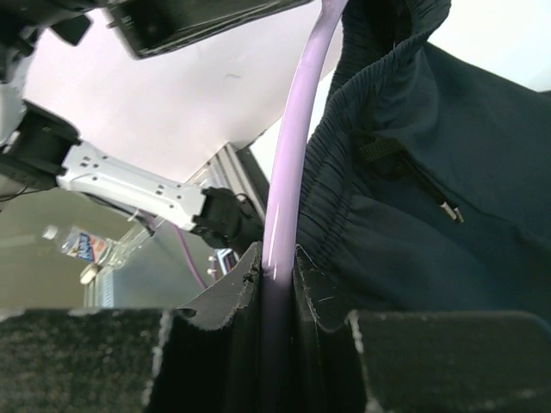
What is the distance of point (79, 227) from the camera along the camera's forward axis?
0.816 metres

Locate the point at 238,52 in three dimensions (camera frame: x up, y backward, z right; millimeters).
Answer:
(334, -714, -86)

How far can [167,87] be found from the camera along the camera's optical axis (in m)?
0.712

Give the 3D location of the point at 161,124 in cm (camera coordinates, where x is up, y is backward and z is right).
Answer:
(19.2, -76.2, -26.8)

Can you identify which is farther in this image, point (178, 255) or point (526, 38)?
point (178, 255)

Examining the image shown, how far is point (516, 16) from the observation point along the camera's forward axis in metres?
0.524

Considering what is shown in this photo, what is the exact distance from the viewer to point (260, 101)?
81.0 centimetres

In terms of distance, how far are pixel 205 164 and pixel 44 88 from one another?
1.203 feet

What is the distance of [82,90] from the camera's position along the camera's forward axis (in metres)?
0.659

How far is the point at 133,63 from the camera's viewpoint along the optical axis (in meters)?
0.657

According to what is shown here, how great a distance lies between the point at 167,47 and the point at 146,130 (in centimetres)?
64.9

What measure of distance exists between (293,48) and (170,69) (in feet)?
0.897

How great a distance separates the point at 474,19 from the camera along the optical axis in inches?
22.47

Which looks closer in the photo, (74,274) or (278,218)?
(278,218)

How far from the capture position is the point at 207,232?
1.742ft

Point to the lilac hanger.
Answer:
(296, 128)

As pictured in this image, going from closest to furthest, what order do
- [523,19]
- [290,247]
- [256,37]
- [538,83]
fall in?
1. [290,247]
2. [538,83]
3. [523,19]
4. [256,37]

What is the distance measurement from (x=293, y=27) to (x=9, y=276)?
129.9cm
